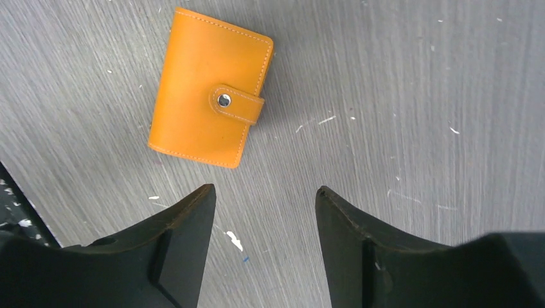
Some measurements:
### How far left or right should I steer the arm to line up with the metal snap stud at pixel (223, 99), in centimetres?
Left 3.0 cm

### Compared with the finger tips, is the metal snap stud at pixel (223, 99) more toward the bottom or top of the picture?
Top

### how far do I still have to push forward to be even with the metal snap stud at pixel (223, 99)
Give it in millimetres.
80 mm

